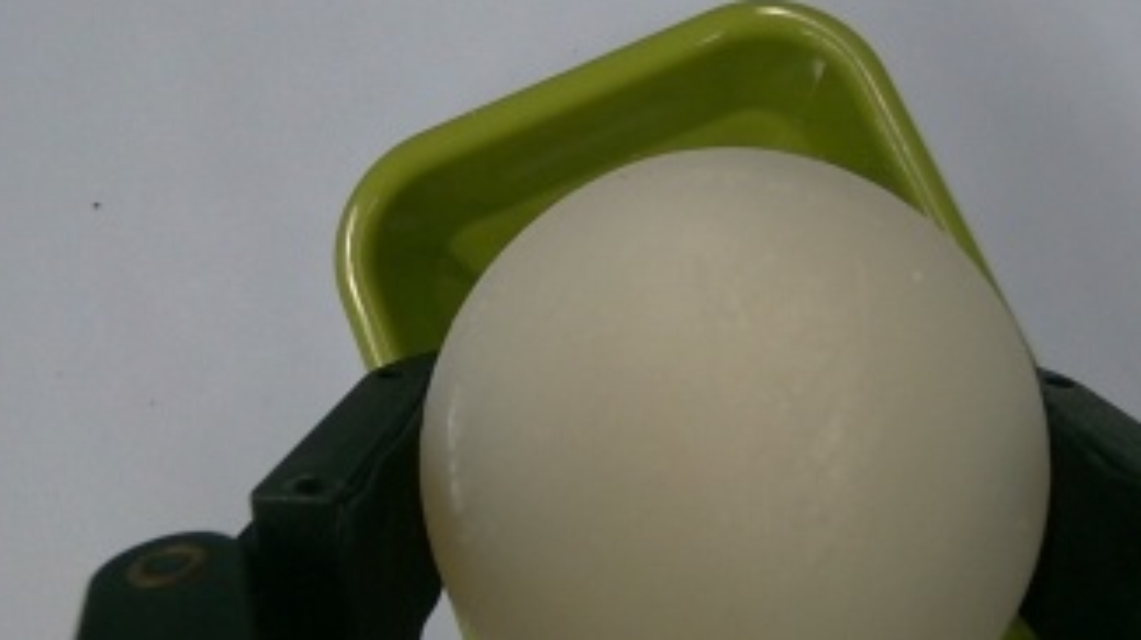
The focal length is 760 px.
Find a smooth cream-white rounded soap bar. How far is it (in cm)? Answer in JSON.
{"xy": [736, 449], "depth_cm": 7.0}
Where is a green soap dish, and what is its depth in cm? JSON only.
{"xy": [757, 75], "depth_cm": 12.8}
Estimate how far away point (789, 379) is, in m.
0.070
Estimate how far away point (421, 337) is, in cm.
12.4
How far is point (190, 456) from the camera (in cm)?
15.4
